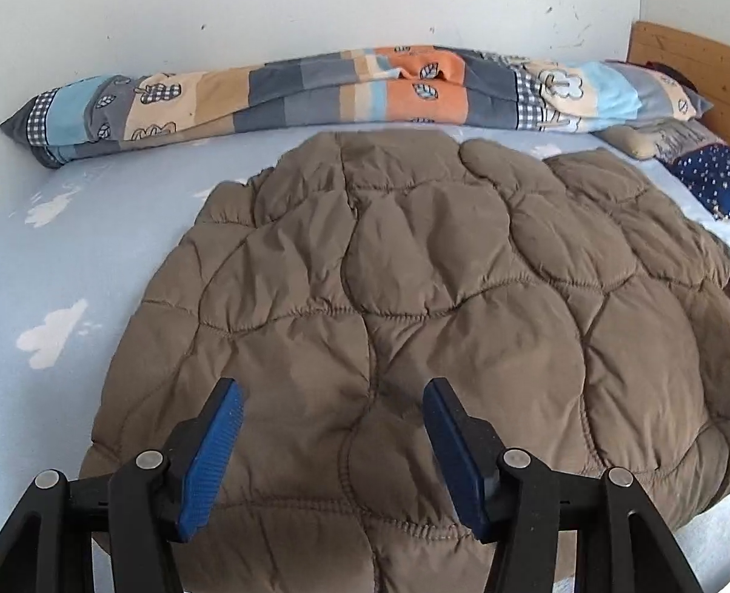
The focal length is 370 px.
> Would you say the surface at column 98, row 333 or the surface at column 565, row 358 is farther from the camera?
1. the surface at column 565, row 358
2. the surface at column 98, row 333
2
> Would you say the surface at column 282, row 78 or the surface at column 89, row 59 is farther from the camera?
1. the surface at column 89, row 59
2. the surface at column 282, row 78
1
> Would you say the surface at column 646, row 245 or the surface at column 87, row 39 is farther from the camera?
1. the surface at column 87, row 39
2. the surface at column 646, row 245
1
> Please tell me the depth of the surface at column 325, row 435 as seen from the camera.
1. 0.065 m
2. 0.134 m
2
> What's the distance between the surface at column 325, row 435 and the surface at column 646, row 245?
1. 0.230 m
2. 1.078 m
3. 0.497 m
1
